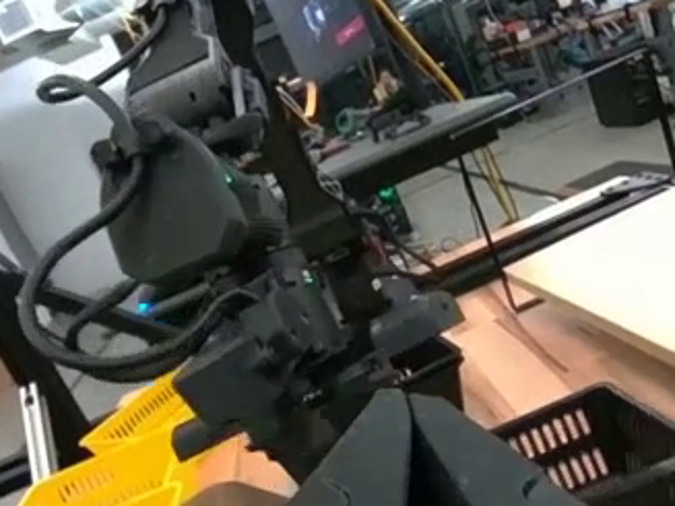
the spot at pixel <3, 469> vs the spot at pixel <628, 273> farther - the spot at pixel <3, 469>
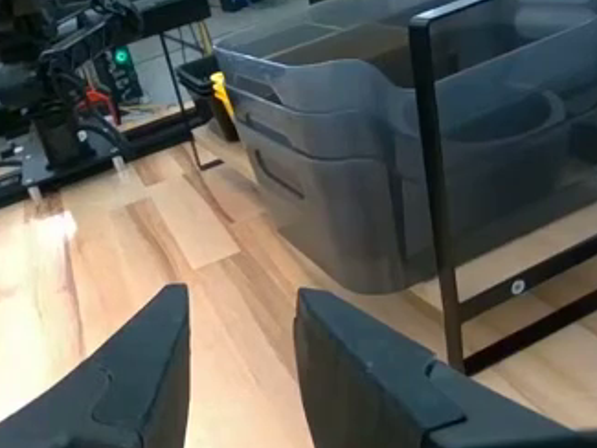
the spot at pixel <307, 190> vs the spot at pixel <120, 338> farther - the spot at pixel <307, 190>
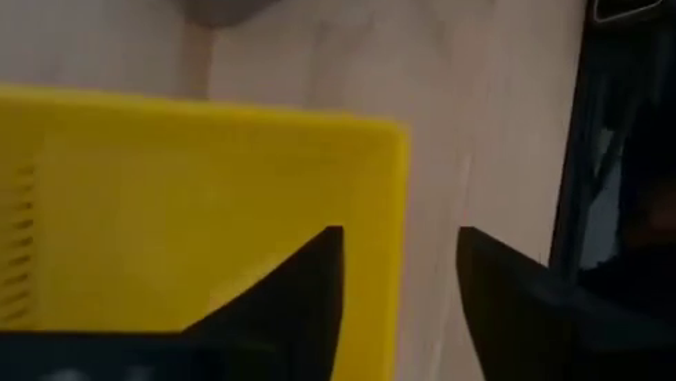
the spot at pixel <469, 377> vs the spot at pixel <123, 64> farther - the spot at pixel <469, 377>
